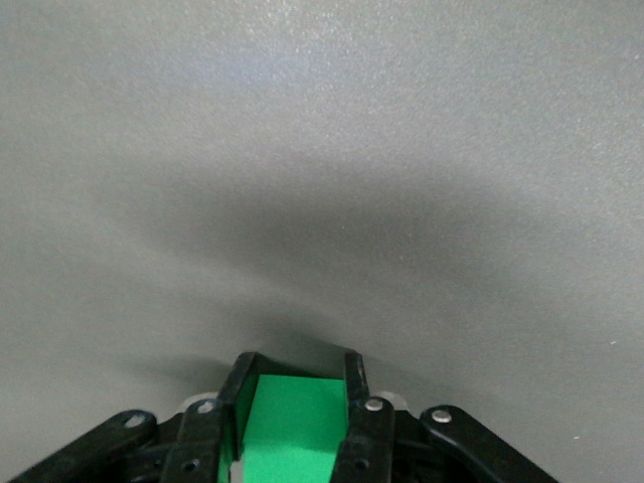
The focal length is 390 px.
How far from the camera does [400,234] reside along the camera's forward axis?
13.8 cm

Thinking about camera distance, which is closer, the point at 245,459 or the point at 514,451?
the point at 514,451

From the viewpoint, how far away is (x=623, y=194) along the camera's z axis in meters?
0.13

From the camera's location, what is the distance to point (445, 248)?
0.14m

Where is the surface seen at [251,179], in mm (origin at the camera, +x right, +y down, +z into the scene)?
(-25, -23, 133)

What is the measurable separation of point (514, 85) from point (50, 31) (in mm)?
146

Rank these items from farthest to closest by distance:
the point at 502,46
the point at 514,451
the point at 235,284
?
1. the point at 235,284
2. the point at 502,46
3. the point at 514,451

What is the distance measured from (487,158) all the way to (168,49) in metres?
0.11

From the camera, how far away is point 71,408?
16.2 centimetres

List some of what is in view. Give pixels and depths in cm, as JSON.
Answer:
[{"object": "green cube", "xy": [292, 423], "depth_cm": 13.4}]

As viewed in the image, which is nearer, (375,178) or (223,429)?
(223,429)

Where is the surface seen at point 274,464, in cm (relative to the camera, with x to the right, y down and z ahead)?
(-1.7, 7.1, 12.6)

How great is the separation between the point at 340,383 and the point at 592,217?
10.9cm

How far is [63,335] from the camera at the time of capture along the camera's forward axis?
15.2cm

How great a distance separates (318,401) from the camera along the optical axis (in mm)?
143

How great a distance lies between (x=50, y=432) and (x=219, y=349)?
0.09m

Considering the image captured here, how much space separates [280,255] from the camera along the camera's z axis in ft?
0.46

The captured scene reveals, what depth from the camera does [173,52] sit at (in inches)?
4.77
